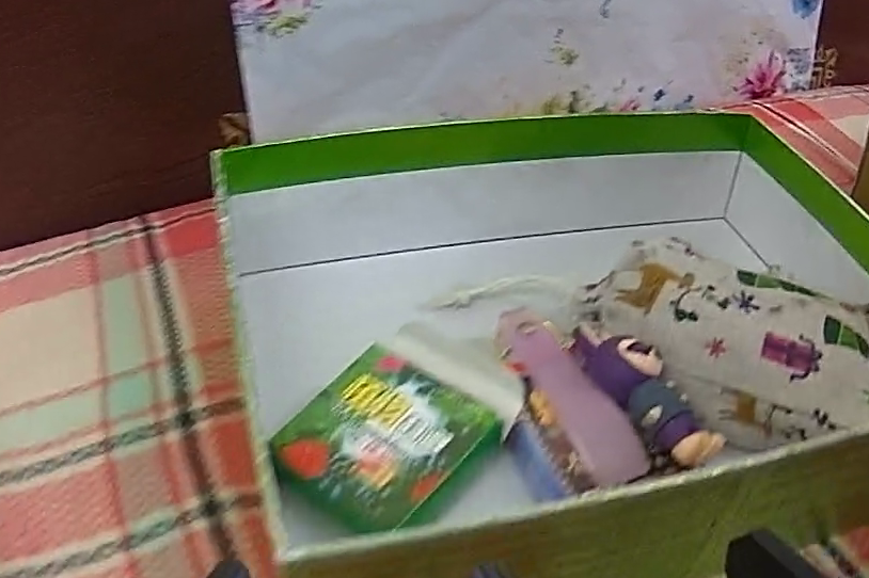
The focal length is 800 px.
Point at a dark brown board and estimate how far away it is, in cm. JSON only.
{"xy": [58, 29], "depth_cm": 35.5}
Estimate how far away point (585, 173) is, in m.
0.36
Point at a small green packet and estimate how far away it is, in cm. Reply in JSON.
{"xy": [385, 445], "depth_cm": 26.3}
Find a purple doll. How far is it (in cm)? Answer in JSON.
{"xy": [634, 402], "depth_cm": 25.7}
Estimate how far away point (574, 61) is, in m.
0.47
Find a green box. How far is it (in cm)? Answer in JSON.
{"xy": [645, 530], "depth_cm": 21.0}
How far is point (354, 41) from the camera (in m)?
0.41
